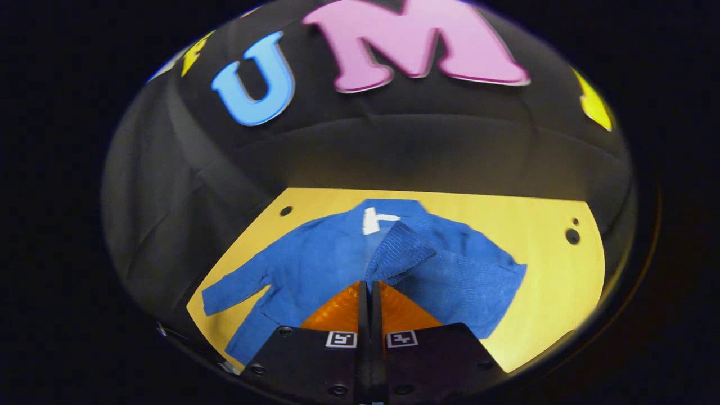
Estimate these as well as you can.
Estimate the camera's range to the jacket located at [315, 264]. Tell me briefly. Maybe 0.350 m.
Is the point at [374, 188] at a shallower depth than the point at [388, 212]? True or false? false
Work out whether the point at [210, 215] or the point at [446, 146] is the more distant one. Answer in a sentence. It would be the point at [210, 215].
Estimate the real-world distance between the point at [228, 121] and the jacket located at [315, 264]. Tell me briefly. Just about 0.634 m.
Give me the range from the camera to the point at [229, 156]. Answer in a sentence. Its depth is about 0.619 m.
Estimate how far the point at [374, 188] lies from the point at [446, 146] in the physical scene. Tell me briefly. Around 0.260 m.
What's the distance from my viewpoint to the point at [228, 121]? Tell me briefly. 0.443 m or so.
